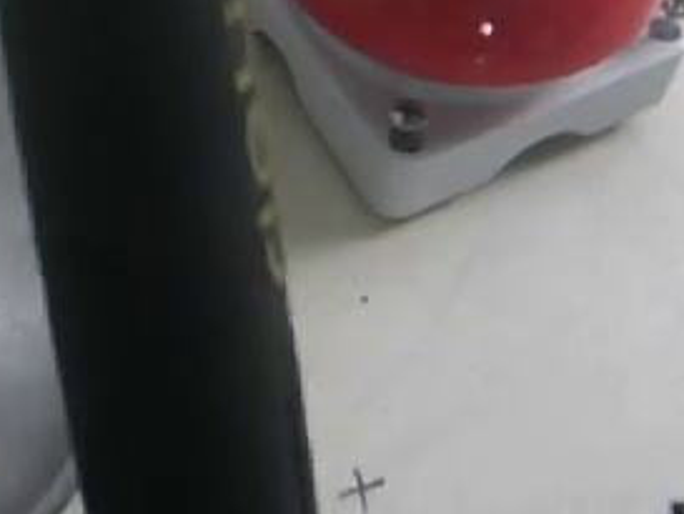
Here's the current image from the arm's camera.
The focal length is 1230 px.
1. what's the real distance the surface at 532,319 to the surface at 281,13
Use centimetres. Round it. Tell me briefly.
About 9 cm, straight-line.
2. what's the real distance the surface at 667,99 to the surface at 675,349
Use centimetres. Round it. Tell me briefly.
About 7 cm, straight-line.
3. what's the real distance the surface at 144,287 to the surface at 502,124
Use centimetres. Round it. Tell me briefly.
About 20 cm, straight-line.
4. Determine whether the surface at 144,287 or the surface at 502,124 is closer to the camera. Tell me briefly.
It looks like the surface at 144,287 is nearer.
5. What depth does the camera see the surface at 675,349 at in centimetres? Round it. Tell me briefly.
The camera is 28 cm from the surface at 675,349.
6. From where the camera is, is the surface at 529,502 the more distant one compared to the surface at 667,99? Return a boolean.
False
